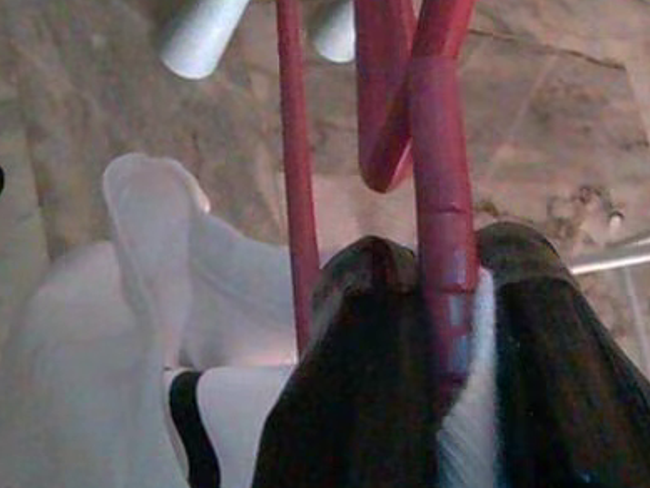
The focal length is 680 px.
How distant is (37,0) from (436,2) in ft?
3.031

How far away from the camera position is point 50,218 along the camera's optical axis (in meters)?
0.815

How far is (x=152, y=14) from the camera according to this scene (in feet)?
3.053

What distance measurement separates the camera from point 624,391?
0.061 m

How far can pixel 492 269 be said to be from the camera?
0.073 meters

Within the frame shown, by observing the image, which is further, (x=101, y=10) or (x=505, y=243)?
(x=101, y=10)

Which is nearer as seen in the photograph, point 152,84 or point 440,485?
point 440,485

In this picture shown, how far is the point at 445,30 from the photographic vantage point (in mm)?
75

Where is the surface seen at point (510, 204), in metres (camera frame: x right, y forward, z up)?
(0.325, 1.158, 0.069)

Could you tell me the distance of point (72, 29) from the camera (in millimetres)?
879

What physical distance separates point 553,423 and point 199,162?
2.864 feet

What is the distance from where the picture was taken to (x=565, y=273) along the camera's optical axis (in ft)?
0.243

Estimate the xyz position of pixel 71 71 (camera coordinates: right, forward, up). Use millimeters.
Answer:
(-318, 866, 218)

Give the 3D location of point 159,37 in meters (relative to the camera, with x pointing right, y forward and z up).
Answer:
(-0.223, 0.920, 0.280)

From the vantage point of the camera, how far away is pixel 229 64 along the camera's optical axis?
0.960m

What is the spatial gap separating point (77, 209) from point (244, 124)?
250 mm

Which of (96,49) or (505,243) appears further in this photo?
(96,49)

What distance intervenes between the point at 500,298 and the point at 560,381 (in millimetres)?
12

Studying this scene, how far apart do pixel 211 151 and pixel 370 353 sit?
0.875m

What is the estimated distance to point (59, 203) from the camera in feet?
2.698

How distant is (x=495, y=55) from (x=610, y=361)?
1257mm
